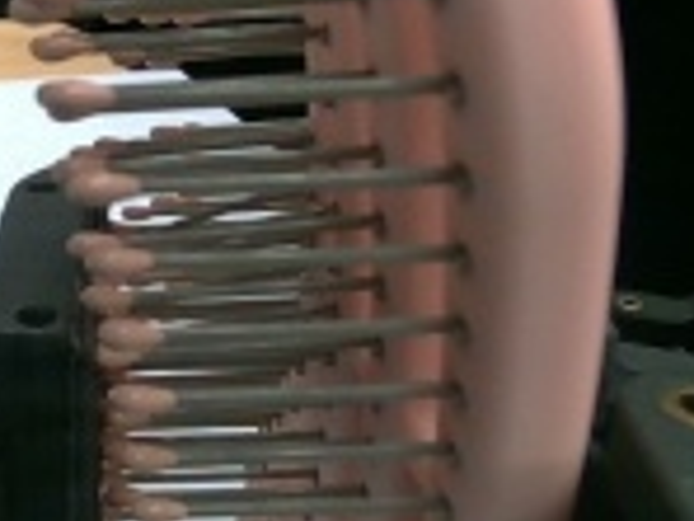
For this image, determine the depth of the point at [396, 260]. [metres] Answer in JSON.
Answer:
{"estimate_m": 0.075}
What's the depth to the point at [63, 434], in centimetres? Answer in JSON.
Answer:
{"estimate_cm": 8.1}
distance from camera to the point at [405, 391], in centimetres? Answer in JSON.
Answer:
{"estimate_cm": 7.8}
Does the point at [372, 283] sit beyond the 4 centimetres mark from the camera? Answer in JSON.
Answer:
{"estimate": true}
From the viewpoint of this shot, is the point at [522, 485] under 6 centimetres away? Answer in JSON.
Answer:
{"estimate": false}
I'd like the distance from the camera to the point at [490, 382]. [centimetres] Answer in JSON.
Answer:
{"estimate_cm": 7.5}
